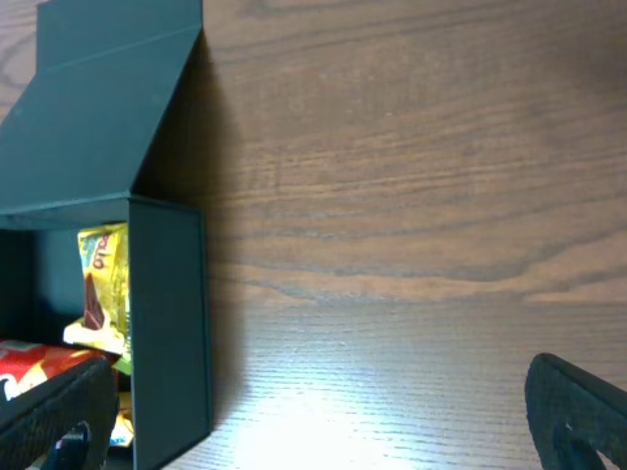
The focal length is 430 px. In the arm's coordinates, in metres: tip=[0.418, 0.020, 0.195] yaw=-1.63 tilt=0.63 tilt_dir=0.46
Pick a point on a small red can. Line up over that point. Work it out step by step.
Small red can: at (9, 366)
Where the gripper would land: (417, 316)
Offset right in the image ≈ -0.301 m
Offset up in the image ≈ -0.045 m
Image right, in the arm's axes = (cos(yaw), sin(yaw)) = (cos(-1.63), sin(-1.63)) = (-0.059, -0.998)
Image up, in the arm's axes = (-sin(yaw), cos(yaw)) = (0.998, -0.059)
Move = offset right × image right + offset up × image up = -0.301 × (-0.059, -0.998) + (-0.045) × (0.998, -0.059) = (-0.027, 0.303) m
New position = tip + move = (0.418, 0.020) + (-0.027, 0.303) = (0.391, 0.323) m
Length of the move = √((-0.027)² + 0.303²) = 0.304 m
Lined up already (within 0.02 m)? 0.304 ≥ 0.02, so no
